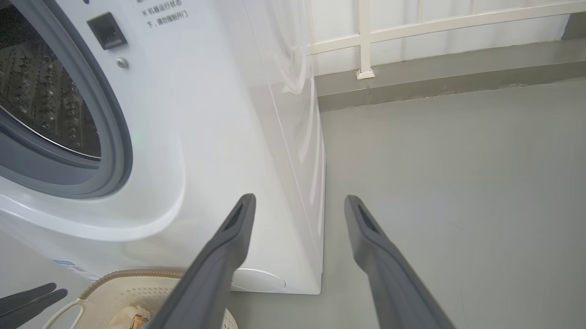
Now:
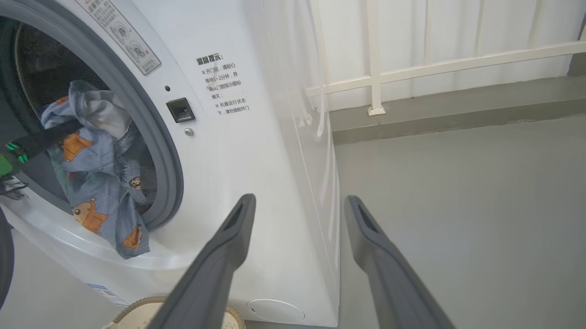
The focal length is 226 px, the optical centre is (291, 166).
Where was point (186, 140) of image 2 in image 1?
[120, 75]
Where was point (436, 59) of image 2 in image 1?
[431, 16]
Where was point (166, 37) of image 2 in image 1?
out of view
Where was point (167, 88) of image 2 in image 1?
[86, 1]
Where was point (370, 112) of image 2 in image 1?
[358, 76]
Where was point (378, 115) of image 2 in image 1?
[367, 79]
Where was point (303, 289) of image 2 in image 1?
[282, 257]
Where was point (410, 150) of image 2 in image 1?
[399, 115]
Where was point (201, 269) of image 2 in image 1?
on the gripper
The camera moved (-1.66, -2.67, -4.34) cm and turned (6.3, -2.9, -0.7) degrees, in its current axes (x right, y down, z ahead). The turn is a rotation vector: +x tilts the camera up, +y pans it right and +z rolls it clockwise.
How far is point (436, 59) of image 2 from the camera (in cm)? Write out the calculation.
Same point in image 1: (431, 16)
Lens distortion: too large to triangulate
Depth ≈ 81.5 cm
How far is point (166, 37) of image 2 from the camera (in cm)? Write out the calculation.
Same point in image 1: out of view, so can't triangulate
Depth ≈ 15.7 cm
